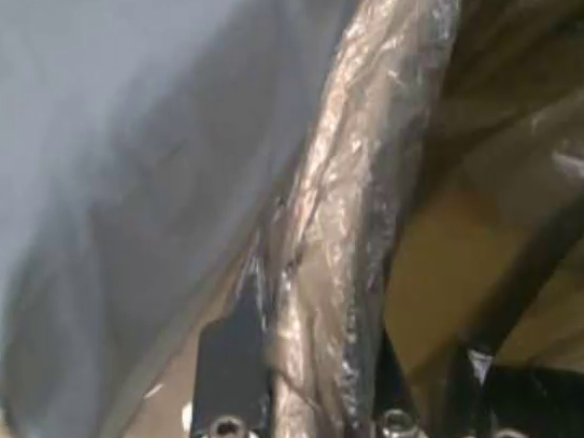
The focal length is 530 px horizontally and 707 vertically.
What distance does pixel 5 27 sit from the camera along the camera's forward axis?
54.4 centimetres

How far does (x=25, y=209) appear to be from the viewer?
37.9cm

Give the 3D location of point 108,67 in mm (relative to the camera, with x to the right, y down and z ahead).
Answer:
(-167, -103, 480)

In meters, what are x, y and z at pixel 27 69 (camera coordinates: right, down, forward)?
(-0.249, -0.106, 0.487)

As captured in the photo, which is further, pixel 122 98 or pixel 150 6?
pixel 150 6

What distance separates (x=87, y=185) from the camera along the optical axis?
0.408 metres

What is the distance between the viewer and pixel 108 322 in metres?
0.441

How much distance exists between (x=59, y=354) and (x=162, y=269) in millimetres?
127

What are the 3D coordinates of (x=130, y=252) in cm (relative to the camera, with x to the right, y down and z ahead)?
(-14.1, 2.2, 45.3)

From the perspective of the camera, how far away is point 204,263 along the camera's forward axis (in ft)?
1.878

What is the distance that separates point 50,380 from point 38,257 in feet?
0.258

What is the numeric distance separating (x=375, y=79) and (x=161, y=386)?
0.567 m

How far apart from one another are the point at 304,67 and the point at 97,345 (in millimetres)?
383

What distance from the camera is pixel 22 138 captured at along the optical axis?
1.379 feet

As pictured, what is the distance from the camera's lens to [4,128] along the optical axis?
16.94 inches

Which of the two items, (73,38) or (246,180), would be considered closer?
(73,38)

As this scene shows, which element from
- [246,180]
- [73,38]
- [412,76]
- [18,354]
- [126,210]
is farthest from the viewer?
[246,180]

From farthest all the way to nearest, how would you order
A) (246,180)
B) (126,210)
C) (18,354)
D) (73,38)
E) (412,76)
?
(246,180), (73,38), (126,210), (18,354), (412,76)

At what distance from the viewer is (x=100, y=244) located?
1.369ft

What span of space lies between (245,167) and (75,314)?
251mm

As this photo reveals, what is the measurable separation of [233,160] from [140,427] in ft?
0.857

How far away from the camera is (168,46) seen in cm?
49.9

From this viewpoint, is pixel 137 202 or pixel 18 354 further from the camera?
pixel 137 202
